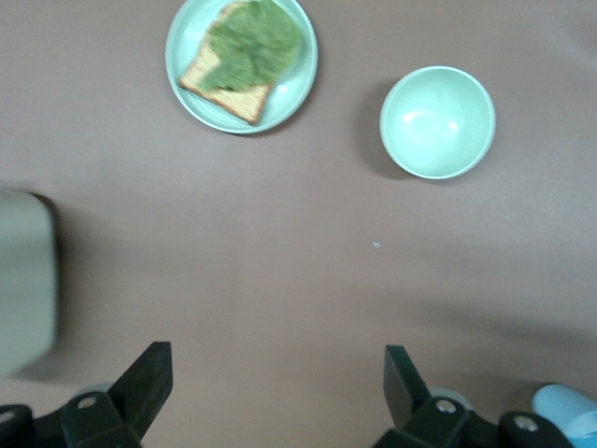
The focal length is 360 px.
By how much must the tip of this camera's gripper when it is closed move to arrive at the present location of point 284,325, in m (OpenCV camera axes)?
(-0.014, 0.080, 0.364)

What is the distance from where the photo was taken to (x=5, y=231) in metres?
0.442

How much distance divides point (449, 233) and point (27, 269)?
1.870 feet

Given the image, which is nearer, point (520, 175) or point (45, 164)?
point (520, 175)

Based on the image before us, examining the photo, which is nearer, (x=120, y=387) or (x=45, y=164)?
(x=120, y=387)

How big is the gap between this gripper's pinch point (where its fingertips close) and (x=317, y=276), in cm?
35.7

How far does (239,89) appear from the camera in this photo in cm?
47.0

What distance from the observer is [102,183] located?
0.525m

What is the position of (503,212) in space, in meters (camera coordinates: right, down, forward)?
(0.278, -0.022, 0.495)

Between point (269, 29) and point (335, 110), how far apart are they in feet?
0.438

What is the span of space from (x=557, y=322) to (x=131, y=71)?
0.698 m

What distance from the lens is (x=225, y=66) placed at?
18.04 inches

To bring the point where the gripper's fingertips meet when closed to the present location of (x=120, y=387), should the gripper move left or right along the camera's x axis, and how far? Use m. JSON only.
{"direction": "left", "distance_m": 0.048}

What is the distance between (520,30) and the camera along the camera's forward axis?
47.3cm

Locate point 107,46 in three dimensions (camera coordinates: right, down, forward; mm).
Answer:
(-273, -256, 505)

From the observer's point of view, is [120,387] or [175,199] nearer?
[120,387]

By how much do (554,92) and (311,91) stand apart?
0.325 m

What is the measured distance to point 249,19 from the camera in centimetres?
46.2

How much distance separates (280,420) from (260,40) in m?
0.538

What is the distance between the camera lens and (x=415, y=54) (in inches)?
19.05

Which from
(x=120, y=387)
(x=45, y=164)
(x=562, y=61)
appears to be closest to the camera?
(x=120, y=387)

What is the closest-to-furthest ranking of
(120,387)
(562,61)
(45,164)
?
(120,387)
(562,61)
(45,164)

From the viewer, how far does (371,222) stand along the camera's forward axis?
508mm

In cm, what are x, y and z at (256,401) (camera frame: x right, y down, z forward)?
(-6.7, 26.2, 54.2)

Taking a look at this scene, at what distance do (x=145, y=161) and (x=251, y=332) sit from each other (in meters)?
0.292

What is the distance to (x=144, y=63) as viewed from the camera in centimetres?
50.5

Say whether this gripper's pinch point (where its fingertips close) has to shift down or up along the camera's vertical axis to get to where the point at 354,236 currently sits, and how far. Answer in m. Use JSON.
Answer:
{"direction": "up", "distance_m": 0.050}
